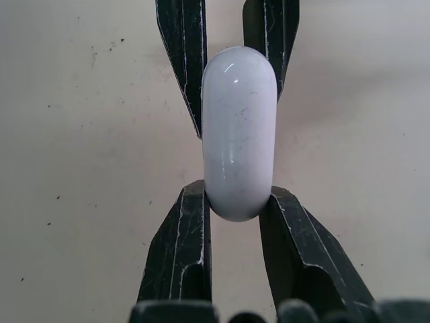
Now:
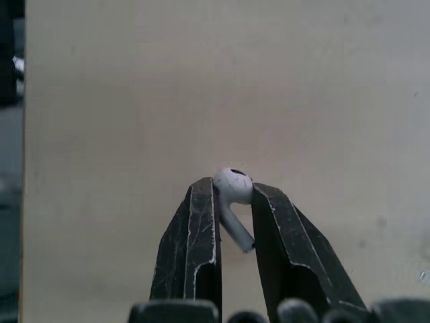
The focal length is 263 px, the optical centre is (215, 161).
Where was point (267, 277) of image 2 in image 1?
on the gripper
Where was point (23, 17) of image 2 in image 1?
out of view
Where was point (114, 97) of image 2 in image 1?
out of view
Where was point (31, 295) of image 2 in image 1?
out of view
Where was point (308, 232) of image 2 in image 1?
on the gripper
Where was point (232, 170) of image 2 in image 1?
moved
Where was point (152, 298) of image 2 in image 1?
on the gripper
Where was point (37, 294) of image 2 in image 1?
out of view
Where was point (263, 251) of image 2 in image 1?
on the gripper
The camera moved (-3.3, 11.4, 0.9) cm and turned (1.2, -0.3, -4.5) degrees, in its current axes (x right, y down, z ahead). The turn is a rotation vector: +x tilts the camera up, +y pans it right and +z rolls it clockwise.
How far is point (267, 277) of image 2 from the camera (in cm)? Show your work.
Match in image 1: it moves with the camera, so can't triangulate
Depth: about 7.3 cm
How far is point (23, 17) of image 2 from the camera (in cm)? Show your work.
Match in image 1: out of view, so can't triangulate
Depth: about 11.4 cm
